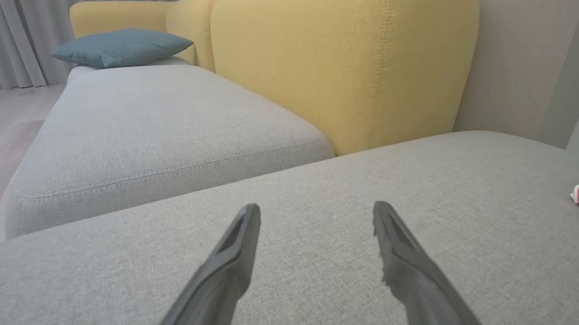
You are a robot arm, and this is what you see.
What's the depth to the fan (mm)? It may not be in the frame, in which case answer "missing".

missing

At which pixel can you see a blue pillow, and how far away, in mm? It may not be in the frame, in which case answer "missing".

column 120, row 46, 1385 millimeters

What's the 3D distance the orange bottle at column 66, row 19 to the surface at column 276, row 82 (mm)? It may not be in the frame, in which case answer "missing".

missing

